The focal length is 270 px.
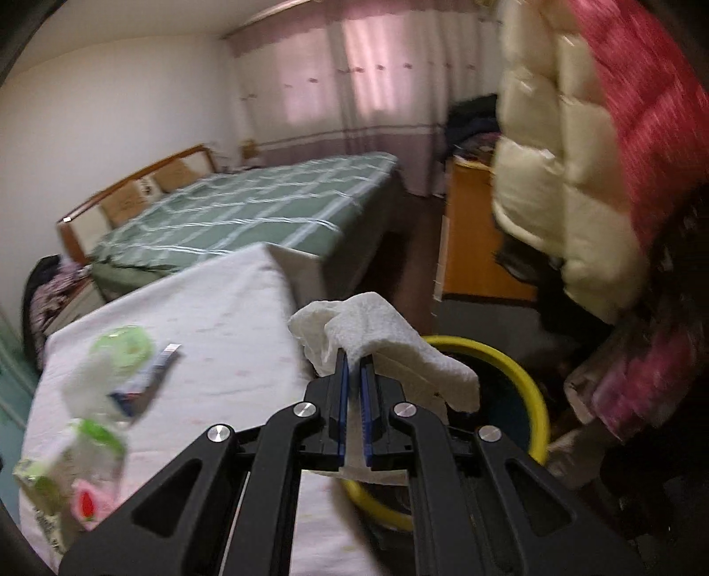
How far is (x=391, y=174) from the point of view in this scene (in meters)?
1.759

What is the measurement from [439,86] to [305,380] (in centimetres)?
289.2

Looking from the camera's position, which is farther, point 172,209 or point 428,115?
point 428,115

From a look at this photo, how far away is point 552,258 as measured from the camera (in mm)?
298

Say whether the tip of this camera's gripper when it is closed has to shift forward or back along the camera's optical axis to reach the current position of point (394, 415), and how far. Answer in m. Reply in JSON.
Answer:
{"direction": "back", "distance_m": 0.056}

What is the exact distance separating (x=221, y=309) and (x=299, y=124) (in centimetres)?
310.1

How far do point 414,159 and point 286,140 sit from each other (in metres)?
1.545

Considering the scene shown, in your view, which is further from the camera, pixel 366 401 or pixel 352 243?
pixel 352 243

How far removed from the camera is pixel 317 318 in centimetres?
16.4

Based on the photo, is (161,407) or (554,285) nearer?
(161,407)

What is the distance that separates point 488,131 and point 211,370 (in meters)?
2.244

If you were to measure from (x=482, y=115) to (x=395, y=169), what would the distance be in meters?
0.989

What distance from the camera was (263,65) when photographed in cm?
234.0

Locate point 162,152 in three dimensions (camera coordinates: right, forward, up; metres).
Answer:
(-1.978, 2.063, 1.432)

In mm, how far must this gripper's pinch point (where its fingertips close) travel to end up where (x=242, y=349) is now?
217

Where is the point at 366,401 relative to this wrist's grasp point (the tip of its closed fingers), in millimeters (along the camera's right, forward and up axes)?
(4, -45, 0)

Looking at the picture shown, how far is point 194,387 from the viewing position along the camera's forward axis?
259mm

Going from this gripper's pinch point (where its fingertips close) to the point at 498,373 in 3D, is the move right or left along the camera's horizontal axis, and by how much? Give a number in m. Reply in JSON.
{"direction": "right", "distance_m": 0.180}

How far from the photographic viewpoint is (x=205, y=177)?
237.6 cm

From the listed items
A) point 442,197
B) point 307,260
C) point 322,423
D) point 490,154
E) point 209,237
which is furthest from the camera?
point 442,197

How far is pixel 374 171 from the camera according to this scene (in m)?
1.583

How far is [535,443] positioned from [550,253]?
0.216 m

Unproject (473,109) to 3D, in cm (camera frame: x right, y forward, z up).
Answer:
(107.3, 183.0, 158.2)

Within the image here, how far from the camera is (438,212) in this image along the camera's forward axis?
2.473 meters

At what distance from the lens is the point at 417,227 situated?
7.496 ft

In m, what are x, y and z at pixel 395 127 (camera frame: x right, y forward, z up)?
(0.453, 2.440, 1.682)

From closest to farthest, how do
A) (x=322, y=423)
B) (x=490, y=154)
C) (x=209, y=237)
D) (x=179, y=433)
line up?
(x=322, y=423) < (x=179, y=433) < (x=209, y=237) < (x=490, y=154)
